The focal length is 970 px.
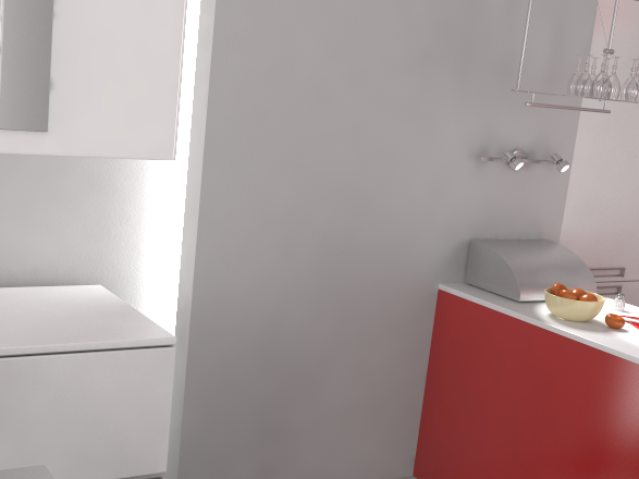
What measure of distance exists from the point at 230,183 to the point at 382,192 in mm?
617

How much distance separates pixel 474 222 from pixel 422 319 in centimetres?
42

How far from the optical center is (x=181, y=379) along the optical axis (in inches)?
127

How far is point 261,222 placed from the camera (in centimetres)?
324

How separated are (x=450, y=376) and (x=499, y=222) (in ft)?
2.09

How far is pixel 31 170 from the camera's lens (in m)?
2.99

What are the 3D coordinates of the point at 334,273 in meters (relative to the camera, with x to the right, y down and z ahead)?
(0.05, 0.12, 3.44)

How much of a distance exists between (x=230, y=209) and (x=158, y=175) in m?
0.28

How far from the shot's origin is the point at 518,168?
3641 millimetres

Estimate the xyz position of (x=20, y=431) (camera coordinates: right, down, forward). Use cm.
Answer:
(-77, 49, 242)

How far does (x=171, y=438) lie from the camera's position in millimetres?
3295

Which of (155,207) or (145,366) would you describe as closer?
(145,366)

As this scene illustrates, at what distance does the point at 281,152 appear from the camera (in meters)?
3.22

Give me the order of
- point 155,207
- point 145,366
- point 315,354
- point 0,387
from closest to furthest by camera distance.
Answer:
point 0,387 → point 145,366 → point 155,207 → point 315,354

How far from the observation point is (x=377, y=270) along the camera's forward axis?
354 cm

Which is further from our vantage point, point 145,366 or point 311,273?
point 311,273

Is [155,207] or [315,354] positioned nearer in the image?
[155,207]

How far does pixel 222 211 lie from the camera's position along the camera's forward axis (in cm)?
315

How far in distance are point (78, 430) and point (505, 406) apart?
1573 mm

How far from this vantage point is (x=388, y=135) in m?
3.44

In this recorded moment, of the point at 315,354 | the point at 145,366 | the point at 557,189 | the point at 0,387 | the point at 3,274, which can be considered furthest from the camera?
the point at 557,189

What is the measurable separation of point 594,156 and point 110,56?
3.83 metres

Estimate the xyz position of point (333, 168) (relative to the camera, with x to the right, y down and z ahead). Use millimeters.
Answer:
(48, -245, 3346)
